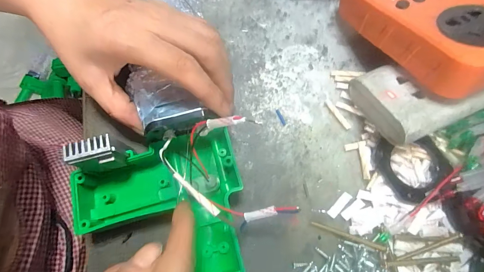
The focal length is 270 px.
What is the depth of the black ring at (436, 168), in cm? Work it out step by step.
Endpoints: (380, 138), (425, 197)
True span: about 5.7 cm
Apparent span = sqrt((425 - 380)^2 + (197 - 138)^2) = 74 px
Distance = focal length * true span / apparent span = 270 * 5.7 / 74 = 20.8 cm
